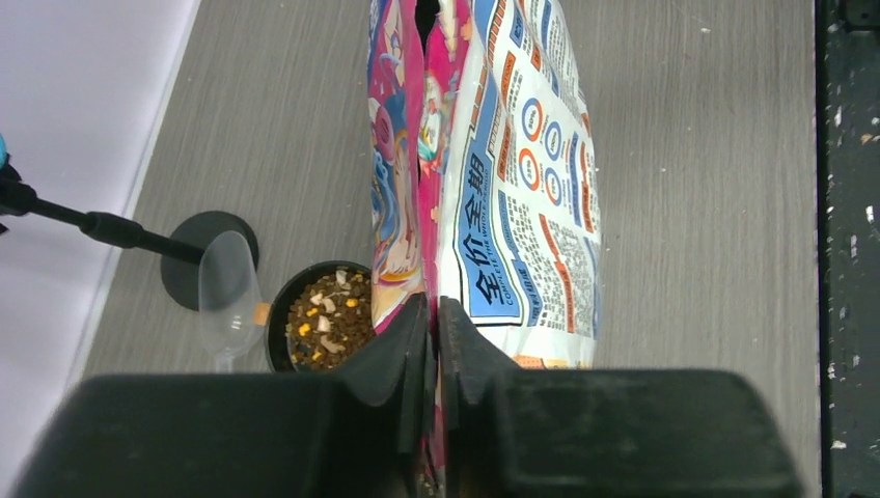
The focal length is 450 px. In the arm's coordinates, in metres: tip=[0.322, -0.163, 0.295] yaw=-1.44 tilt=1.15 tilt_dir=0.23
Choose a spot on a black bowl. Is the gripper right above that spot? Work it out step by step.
Black bowl: at (325, 269)
Spot straight below the gripper: (430, 304)
Error right in the picture ≈ -0.155 m
Error up in the picture ≈ 0.069 m
Picture right, in the arm's axes = (cos(yaw), sin(yaw)) = (cos(-1.44), sin(-1.44)) = (0.130, -0.991)
Picture up, in the arm's axes = (-sin(yaw), cos(yaw)) = (0.991, 0.130)
Move = error right × picture right + error up × picture up = -0.155 × (0.130, -0.991) + 0.069 × (0.991, 0.130) = (0.048, 0.163) m
Goal = tip + move = (0.322, -0.163) + (0.048, 0.163) = (0.370, 0.000) m
Length of the move = √(0.048² + 0.163²) = 0.170 m
Lined up (within 0.02 m)? 0.170 ≥ 0.02, so no
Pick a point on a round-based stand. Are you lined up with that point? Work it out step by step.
Round-based stand: at (196, 232)
Spot straight below the gripper: (430, 304)
Error right in the picture ≈ -0.321 m
Error up in the picture ≈ 0.121 m
Picture right, in the arm's axes = (cos(yaw), sin(yaw)) = (cos(-1.44), sin(-1.44)) = (0.130, -0.991)
Picture up, in the arm's axes = (-sin(yaw), cos(yaw)) = (0.991, 0.130)
Move = error right × picture right + error up × picture up = -0.321 × (0.130, -0.991) + 0.121 × (0.991, 0.130) = (0.078, 0.334) m
Goal = tip + move = (0.322, -0.163) + (0.078, 0.334) = (0.400, 0.171) m
Length of the move = √(0.078² + 0.334²) = 0.343 m
Lined up (within 0.02 m)? 0.343 ≥ 0.02, so no
